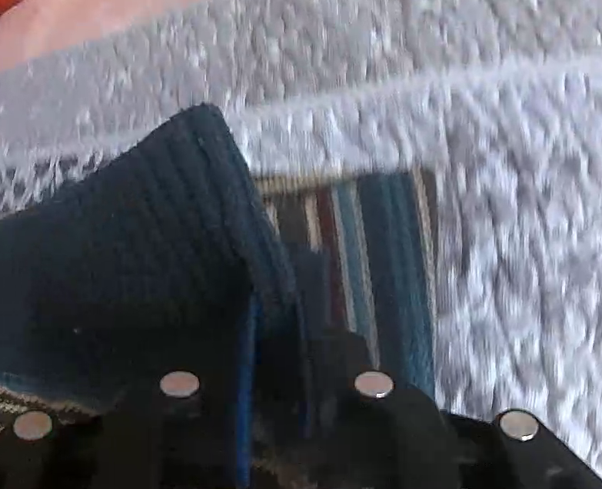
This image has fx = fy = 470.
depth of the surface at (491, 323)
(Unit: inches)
about 9.6 in
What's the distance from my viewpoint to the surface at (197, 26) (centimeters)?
about 42.3 cm
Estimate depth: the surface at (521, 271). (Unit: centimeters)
about 24.5 cm
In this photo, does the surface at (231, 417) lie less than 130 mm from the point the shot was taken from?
yes
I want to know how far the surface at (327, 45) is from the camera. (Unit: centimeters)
about 35.1 cm
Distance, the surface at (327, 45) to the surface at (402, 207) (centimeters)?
about 16.3 cm
